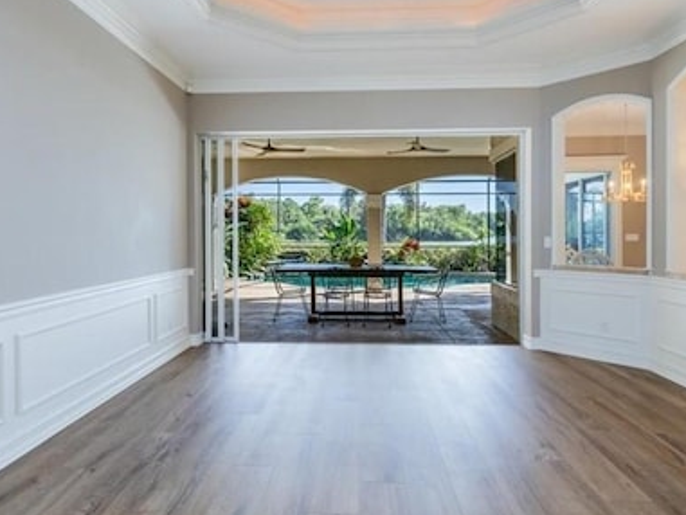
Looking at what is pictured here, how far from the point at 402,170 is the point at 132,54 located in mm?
9096

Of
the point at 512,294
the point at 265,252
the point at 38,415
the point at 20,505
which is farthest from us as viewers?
the point at 265,252

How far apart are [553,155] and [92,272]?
15.1 ft

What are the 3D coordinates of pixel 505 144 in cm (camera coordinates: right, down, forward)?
(214, -149, 714)

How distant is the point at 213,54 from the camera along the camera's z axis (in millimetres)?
5224

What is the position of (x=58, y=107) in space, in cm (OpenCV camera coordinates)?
(-184, -97, 347)

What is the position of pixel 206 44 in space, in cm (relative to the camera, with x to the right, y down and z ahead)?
(-126, -197, 494)

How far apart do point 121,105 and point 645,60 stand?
4.72 meters

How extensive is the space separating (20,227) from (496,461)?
302 cm

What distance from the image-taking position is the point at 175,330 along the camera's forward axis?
18.6 feet

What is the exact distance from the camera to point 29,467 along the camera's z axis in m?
2.99

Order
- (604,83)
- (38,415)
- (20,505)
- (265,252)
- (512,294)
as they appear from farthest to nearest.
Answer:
(265,252), (512,294), (604,83), (38,415), (20,505)

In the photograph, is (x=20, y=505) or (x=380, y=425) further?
(x=380, y=425)

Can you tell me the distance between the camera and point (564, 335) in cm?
568

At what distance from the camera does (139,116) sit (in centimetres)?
477

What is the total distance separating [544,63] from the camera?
5573mm

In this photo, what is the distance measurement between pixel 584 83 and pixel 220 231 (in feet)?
13.8

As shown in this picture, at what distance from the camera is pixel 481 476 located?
9.40 ft

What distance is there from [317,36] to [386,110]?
1.24 meters

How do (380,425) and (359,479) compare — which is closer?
(359,479)

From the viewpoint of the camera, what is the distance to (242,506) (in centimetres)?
254

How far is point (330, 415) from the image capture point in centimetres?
381

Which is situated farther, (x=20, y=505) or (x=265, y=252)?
(x=265, y=252)
